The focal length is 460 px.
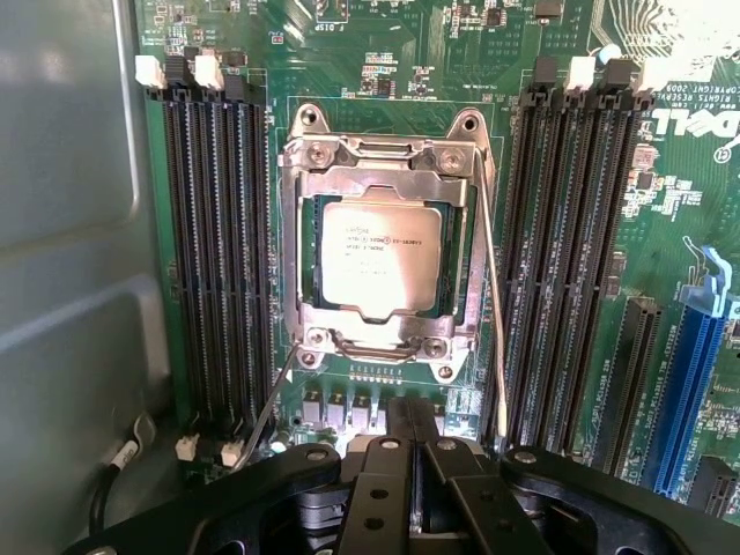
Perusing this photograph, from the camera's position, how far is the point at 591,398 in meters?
0.178

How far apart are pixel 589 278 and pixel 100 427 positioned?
0.185 meters

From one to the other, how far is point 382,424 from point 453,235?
0.276 ft

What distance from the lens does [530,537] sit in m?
0.071

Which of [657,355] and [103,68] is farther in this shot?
[657,355]

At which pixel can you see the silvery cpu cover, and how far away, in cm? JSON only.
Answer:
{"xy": [389, 162], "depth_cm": 15.5}

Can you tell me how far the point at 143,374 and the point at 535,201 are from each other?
0.557 ft

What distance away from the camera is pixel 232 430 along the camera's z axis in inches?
7.67

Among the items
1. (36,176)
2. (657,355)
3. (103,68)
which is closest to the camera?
(36,176)

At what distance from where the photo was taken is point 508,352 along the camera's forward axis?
6.77 inches

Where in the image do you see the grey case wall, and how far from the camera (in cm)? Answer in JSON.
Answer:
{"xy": [68, 231], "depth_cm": 14.0}

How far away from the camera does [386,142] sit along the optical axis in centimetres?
15.4

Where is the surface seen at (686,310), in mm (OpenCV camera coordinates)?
(114, 10, 162)

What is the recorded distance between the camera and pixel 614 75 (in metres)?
0.127

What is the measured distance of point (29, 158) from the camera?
12.4cm

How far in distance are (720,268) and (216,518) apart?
0.160 m

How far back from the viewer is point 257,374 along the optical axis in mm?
191

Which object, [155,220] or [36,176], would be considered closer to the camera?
[36,176]

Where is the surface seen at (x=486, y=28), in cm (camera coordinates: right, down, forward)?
(3.7, -8.2, 14.4)
